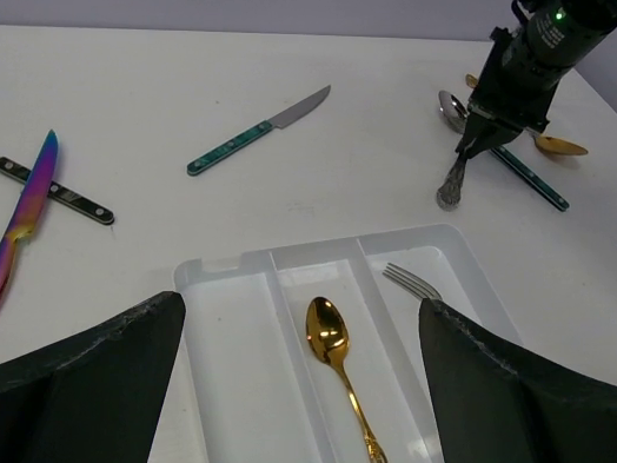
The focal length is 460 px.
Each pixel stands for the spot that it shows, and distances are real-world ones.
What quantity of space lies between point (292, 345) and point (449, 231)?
19.4 centimetres

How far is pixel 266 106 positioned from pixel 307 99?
54mm

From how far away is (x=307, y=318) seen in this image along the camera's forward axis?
0.36 meters

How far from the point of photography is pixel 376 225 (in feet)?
1.53

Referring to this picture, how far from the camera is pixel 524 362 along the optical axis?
0.289ft

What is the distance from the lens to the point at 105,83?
516 mm

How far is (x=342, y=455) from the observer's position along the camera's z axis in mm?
320

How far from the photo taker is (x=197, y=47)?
59.1cm

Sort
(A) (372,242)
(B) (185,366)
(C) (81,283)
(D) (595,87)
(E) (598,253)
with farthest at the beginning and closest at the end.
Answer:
(D) (595,87) → (E) (598,253) → (A) (372,242) → (C) (81,283) → (B) (185,366)

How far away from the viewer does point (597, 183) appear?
58.6 centimetres

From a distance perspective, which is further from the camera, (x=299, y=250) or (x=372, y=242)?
(x=372, y=242)

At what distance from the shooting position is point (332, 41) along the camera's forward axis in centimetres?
66.5

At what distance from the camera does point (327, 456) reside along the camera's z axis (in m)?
0.31

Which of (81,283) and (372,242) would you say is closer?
(81,283)

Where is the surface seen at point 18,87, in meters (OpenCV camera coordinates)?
(-0.299, -0.148, 0.485)

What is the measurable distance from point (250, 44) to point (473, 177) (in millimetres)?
335

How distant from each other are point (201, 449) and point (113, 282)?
151 mm

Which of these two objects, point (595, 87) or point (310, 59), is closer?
point (310, 59)

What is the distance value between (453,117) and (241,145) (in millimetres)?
277

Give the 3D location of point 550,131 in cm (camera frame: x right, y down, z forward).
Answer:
(33.5, -13.8, 63.8)

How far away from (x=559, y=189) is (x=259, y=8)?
1.463 feet

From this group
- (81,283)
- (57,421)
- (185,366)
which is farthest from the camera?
(81,283)

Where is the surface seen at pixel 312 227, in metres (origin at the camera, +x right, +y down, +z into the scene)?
(0.004, -0.003, 0.448)
